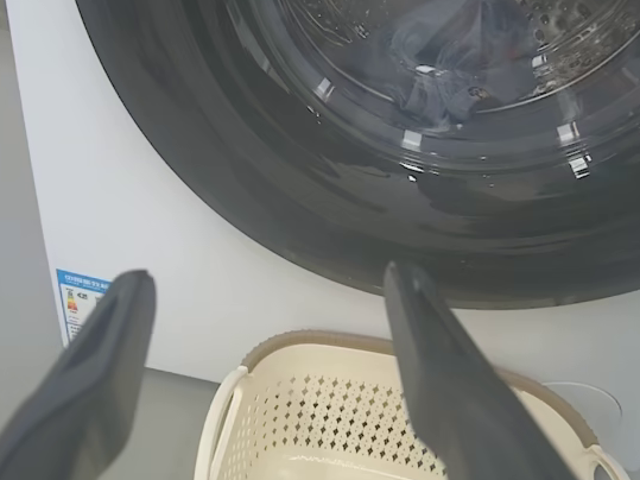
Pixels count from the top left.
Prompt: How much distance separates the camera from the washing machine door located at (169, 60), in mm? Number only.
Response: 352

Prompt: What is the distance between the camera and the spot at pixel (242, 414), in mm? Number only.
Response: 471

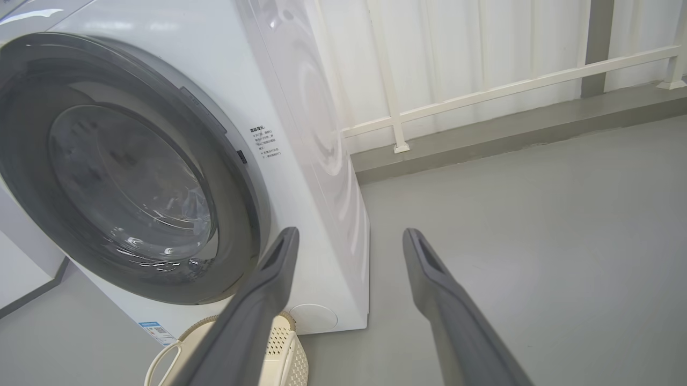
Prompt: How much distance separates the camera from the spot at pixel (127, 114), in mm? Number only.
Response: 353

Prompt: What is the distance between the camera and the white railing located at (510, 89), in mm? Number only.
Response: 1129

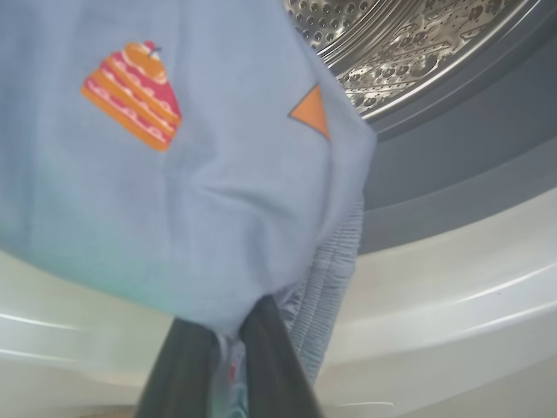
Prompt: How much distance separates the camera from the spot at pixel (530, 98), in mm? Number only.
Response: 118

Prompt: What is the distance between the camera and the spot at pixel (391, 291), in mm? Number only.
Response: 170

